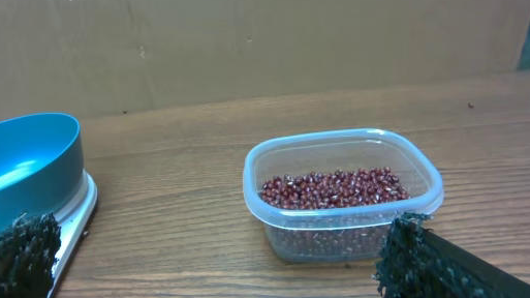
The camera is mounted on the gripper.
To get rid of the part of the white scale at x=72, y=216 with a single half-width crop, which side should I cut away, left or right?
left

Would someone who claims the blue bowl at x=5, y=171 lies right of the image centre be mistaken?
yes

If this photo were printed and then turned round through a full circle, which side would the white scale at x=72, y=216 be on, right or left?
left

